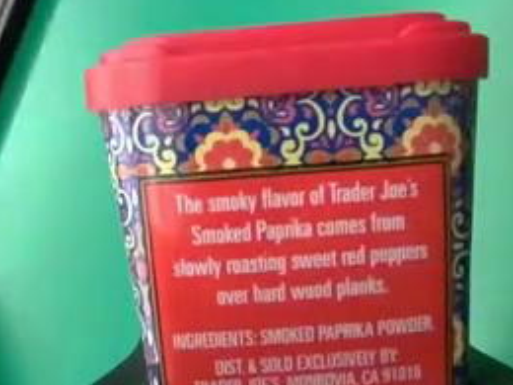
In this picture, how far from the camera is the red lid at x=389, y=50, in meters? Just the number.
0.065
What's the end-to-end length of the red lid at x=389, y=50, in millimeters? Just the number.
43
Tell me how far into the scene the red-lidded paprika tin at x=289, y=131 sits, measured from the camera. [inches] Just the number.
2.7
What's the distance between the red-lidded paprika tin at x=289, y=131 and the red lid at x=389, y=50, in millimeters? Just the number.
13
